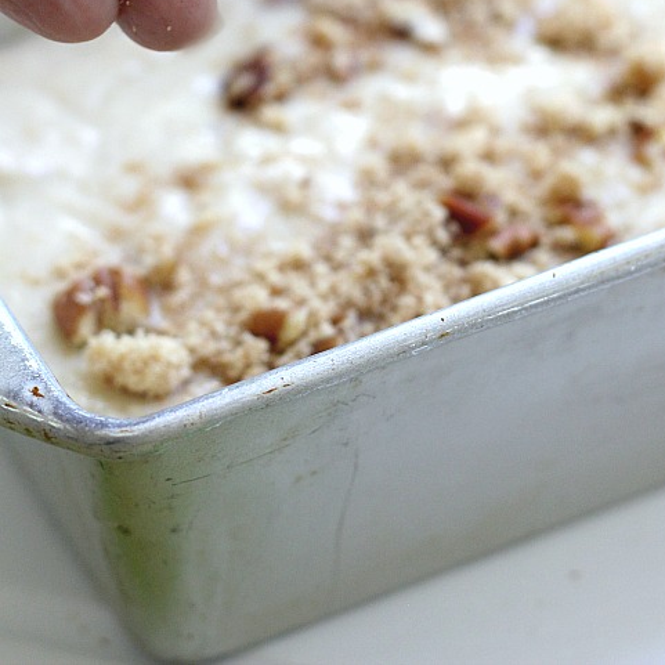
As far as I can tell, the chopped nut at pixel (101,304) is 14 inches from the camera.
Measured from the camera, the closer of the spot at (275,318) and the spot at (564,60) is the spot at (275,318).
The depth of the spot at (606,145) is 16 inches.
The z-distance from the camera to the spot at (223,302) is 15 inches.
The 3D distance between the chopped nut at pixel (101,304) and the spot at (275,318) comes to 1 inch.
